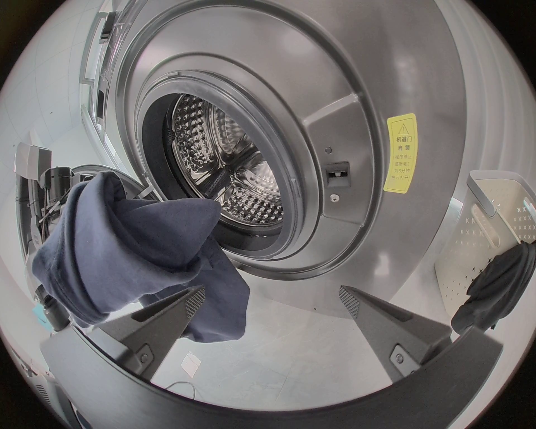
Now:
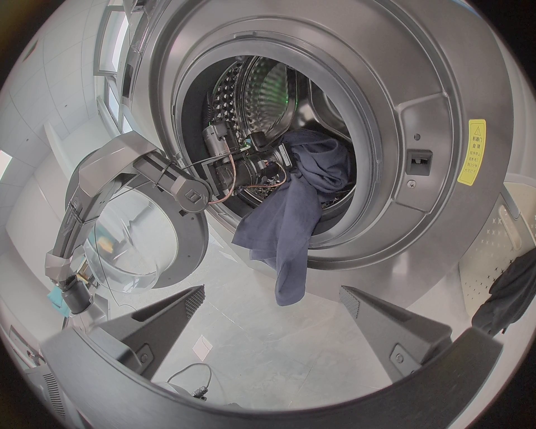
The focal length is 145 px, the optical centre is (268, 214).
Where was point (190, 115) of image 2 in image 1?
[151, 139]
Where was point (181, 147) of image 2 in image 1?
[146, 167]
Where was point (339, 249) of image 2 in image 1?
[289, 261]
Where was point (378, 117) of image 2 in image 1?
[285, 136]
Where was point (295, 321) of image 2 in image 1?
[269, 331]
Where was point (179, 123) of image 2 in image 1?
[141, 148]
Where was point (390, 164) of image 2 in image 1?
[307, 181]
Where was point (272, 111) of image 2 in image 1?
[238, 128]
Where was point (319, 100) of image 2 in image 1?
hidden
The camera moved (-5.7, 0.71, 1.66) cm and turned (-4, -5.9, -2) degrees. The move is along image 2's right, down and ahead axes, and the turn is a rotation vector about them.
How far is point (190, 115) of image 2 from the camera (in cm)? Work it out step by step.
In image 1: (151, 139)
Lens distortion: too large to triangulate
Depth ≈ 19.0 cm
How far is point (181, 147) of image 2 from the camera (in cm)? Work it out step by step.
In image 1: (146, 167)
Lens distortion: too large to triangulate
Depth ≈ 23.1 cm
